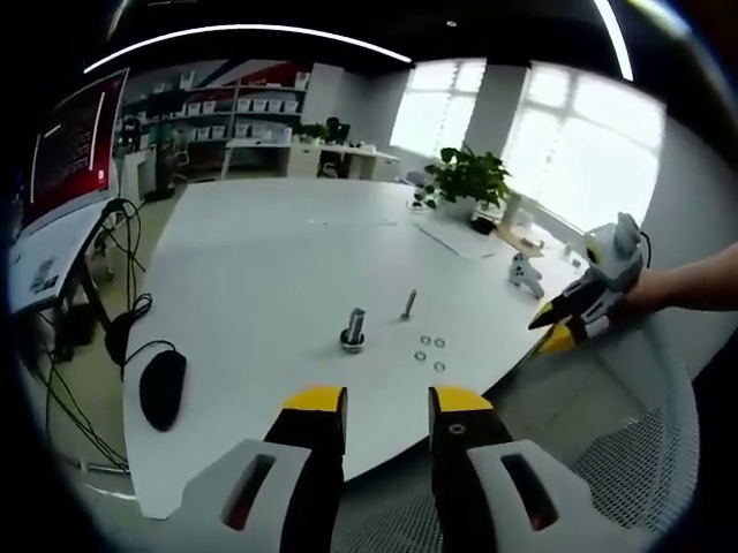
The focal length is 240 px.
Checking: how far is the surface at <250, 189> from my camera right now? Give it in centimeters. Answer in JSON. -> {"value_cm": 81.6}
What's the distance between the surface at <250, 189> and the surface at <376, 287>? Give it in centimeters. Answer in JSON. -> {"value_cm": 71.8}
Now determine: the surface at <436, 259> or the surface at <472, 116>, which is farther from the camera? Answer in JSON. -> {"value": "surface at <472, 116>"}
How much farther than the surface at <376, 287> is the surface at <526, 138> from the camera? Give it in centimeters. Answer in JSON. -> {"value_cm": 173.6}
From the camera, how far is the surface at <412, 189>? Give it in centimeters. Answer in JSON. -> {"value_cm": 141.0}
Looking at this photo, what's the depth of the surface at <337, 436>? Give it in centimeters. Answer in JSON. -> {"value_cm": 7.3}
